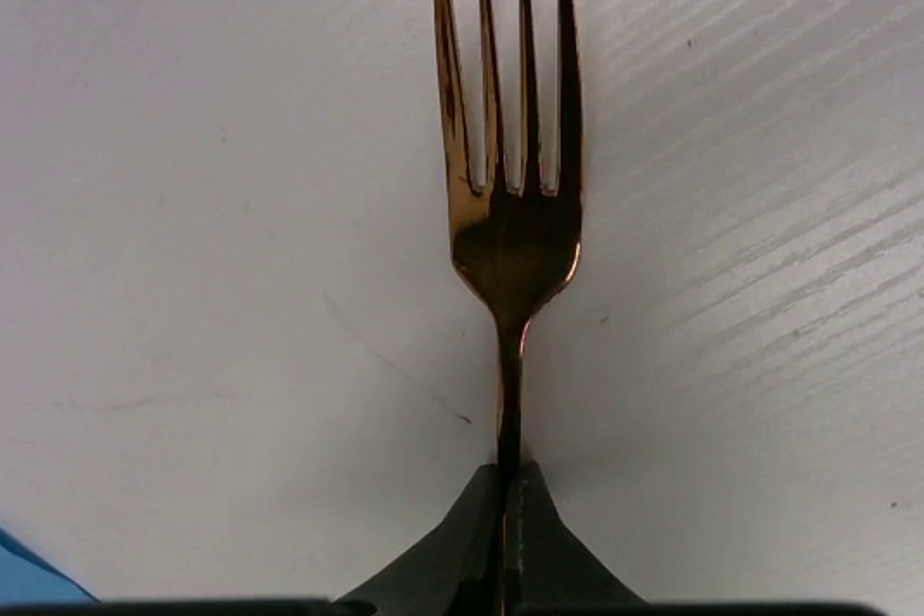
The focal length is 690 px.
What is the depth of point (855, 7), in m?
0.104
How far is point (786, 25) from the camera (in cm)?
10.6
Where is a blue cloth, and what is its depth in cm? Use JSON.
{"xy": [14, 575], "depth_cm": 18.3}
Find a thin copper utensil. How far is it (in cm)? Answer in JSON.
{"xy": [514, 236], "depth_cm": 12.2}
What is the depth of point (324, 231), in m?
0.128
